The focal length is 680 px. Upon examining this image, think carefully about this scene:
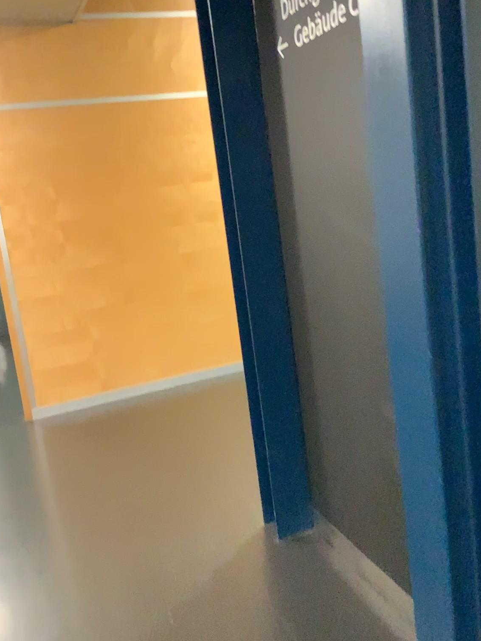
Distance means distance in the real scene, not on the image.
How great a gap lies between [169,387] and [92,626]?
267cm

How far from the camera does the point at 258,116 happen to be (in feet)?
7.91

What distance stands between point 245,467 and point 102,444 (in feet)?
3.26

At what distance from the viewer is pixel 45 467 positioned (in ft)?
12.2

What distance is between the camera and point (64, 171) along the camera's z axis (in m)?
4.57

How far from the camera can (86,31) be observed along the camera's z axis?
4.49m

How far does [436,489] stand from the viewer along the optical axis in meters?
1.65

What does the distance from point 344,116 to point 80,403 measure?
133 inches

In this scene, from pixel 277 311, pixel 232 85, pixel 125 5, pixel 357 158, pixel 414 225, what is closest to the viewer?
pixel 414 225

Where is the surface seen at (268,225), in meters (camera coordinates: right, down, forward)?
(0.10, -0.36, 2.54)

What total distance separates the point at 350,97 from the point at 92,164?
3114 millimetres

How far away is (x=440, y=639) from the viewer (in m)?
1.71

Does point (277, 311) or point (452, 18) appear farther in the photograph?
point (277, 311)

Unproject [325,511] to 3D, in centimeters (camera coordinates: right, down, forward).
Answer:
(33, 75, 267)

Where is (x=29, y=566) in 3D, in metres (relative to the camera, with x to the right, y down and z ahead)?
(-0.84, 0.98, 2.77)

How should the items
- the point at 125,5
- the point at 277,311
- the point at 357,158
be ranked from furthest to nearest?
the point at 125,5 > the point at 277,311 > the point at 357,158

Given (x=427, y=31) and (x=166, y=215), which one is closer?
(x=427, y=31)

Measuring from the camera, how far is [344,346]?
218 centimetres

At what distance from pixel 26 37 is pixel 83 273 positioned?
5.15 ft

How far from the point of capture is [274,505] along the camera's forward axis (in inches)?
107

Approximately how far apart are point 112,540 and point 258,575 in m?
0.72

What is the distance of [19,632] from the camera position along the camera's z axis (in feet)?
7.67

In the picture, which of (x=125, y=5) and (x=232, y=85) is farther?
(x=125, y=5)
